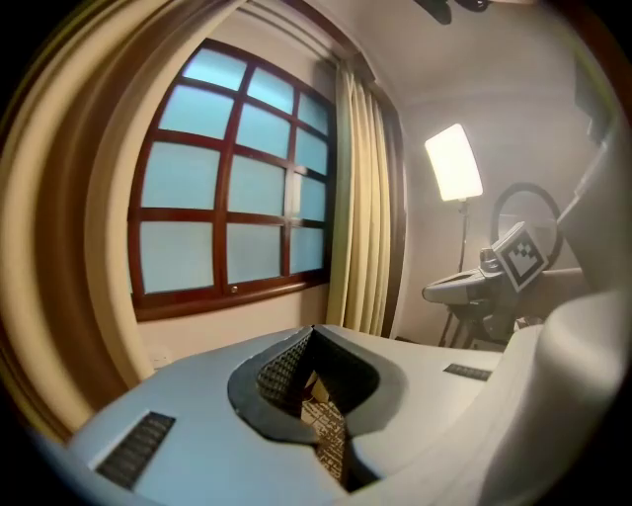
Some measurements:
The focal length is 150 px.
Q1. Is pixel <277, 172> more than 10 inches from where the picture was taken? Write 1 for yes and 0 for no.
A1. 1

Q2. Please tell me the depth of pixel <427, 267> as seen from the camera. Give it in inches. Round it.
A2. 48

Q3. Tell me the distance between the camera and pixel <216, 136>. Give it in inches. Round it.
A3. 16

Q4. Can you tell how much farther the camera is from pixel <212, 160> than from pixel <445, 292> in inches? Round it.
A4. 10

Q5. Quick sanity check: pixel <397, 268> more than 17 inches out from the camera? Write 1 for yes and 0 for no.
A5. 1

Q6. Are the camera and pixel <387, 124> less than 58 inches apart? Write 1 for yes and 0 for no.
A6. 1

